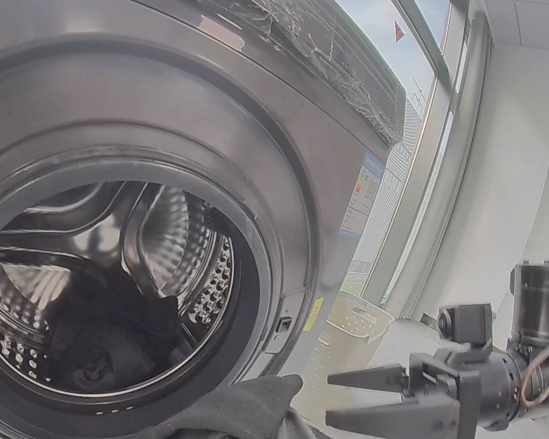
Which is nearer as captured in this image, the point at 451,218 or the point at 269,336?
the point at 269,336

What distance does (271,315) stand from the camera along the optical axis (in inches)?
12.08

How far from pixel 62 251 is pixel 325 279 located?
0.433 metres

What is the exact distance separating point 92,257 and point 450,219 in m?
2.421

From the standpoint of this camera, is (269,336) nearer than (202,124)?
No

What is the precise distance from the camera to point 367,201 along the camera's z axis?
36.0 centimetres

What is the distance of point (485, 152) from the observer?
1843 millimetres

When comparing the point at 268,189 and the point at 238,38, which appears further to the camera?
the point at 268,189

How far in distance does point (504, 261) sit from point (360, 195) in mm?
2226

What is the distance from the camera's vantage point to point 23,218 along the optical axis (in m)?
0.316

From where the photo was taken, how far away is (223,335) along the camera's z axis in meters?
0.327

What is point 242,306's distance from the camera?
12.36 inches

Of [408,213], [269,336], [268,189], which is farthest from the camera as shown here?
[408,213]

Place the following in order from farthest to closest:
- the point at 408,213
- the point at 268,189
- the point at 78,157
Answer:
the point at 408,213 > the point at 268,189 > the point at 78,157

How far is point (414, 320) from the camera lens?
2.095 m

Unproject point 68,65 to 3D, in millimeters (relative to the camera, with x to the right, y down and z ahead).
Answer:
(-119, -98, 120)

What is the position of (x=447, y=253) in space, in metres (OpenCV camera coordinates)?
(1.482, 0.239, 1.987)

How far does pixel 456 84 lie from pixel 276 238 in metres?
2.486

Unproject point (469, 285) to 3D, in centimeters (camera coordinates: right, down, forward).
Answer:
(165.6, 48.9, 185.1)

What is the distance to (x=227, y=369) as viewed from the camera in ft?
0.941

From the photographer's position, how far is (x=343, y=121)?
0.276 m

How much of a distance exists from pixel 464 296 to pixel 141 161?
8.213ft

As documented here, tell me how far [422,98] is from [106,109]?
2.177 meters
